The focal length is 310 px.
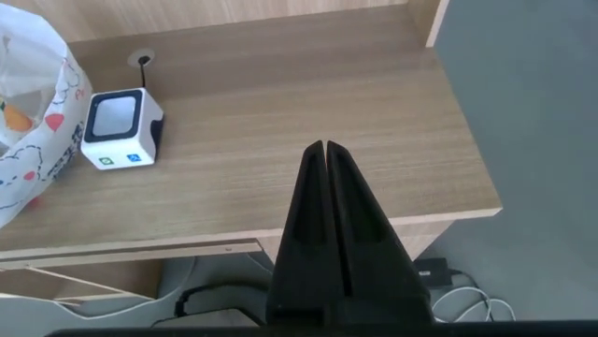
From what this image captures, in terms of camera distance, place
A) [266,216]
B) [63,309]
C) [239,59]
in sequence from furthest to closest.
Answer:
[63,309] > [239,59] > [266,216]

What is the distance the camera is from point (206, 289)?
1.01 metres

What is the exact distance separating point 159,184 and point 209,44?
312 millimetres

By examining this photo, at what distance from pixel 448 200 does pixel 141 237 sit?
0.42 meters

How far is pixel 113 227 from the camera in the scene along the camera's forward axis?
1.389ft

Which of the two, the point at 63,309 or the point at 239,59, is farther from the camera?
the point at 63,309

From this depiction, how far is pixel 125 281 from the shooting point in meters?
0.91

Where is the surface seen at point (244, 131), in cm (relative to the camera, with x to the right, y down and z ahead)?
(-8.7, -5.6, 49.3)

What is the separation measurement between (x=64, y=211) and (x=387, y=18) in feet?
2.20

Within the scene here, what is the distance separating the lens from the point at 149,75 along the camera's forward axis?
0.58m

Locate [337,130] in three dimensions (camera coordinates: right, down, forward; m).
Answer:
(0.063, -0.057, 0.489)

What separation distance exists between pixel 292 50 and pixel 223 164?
275 mm

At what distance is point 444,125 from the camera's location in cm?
49.1

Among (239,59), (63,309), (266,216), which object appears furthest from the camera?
(63,309)

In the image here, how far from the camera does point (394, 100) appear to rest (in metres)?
0.52

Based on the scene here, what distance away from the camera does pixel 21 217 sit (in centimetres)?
44.5

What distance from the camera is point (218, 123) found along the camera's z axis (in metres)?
0.50

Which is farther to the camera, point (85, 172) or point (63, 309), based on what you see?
point (63, 309)

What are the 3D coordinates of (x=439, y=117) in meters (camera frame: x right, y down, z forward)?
(0.231, -0.079, 0.499)

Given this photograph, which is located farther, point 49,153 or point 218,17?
point 218,17

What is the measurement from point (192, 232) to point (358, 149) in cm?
26.8

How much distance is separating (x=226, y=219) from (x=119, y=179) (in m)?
0.19

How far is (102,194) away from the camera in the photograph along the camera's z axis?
0.45 metres
